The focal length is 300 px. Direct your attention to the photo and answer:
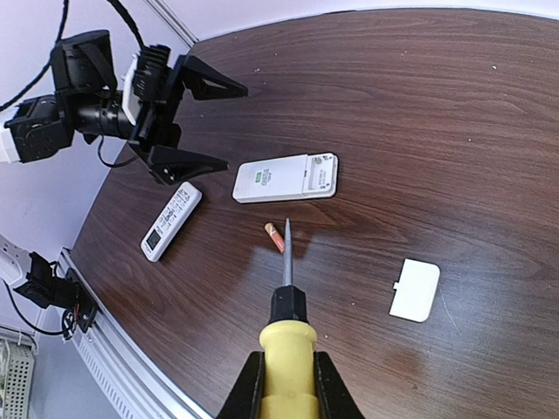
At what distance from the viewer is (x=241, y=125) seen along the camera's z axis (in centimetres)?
47.4

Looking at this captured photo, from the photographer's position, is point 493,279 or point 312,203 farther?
point 312,203

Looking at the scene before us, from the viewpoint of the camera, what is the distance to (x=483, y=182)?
0.26 meters

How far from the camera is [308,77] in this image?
450 mm

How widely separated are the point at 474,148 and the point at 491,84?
0.11 meters

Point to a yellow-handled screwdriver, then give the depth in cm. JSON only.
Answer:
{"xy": [288, 350], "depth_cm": 7.9}

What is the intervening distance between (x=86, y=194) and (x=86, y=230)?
118 millimetres

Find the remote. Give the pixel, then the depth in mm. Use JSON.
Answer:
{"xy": [172, 220], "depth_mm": 421}

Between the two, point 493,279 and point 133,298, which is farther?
point 133,298

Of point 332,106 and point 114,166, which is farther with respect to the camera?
point 114,166

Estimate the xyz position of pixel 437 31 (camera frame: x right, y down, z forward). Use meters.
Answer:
(0.244, -0.279, 0.369)

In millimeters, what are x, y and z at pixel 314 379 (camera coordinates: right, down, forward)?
(9, 48, 73)

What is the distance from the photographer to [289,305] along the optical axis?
96 mm

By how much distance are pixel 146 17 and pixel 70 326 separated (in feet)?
2.75

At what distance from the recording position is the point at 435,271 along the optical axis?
0.793 ft

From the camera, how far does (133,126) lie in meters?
0.28

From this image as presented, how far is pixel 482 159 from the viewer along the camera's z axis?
0.878 ft

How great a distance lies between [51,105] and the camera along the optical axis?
0.26 m

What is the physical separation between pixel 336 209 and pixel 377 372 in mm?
179
